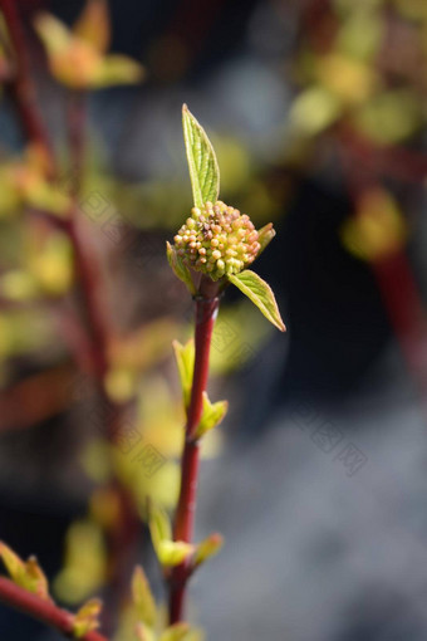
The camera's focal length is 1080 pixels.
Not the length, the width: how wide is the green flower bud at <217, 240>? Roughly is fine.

Approximately 14mm.

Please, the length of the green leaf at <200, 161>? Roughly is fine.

Approximately 16mm.

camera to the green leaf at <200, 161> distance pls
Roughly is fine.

Approximately 179mm.

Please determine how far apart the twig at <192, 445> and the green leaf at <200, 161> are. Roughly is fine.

Approximately 56mm.

